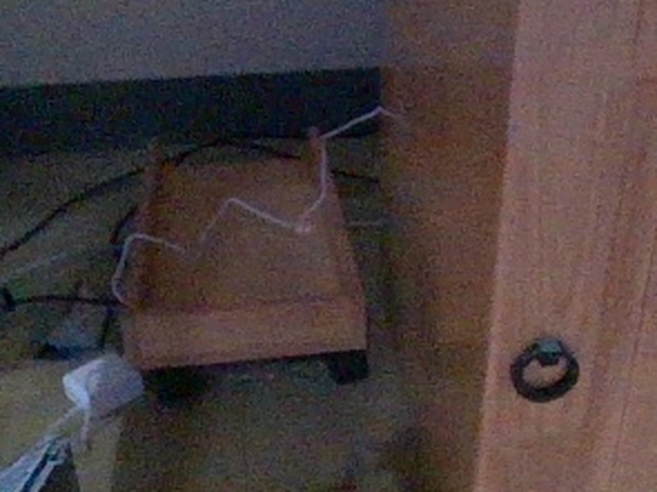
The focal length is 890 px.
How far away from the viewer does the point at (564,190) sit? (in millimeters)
456 millimeters
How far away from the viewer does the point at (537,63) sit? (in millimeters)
422 millimeters
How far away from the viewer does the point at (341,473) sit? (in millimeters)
856 millimeters
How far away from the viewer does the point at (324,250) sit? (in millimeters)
1110 millimeters
